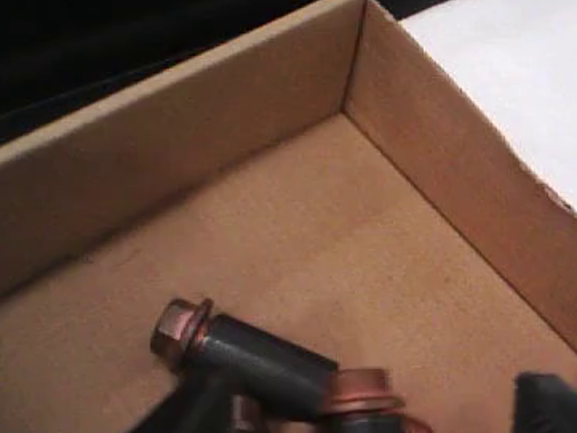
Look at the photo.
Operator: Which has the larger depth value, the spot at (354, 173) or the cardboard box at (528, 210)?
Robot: Farther: the spot at (354, 173)
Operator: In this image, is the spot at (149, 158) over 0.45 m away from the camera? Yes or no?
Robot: no
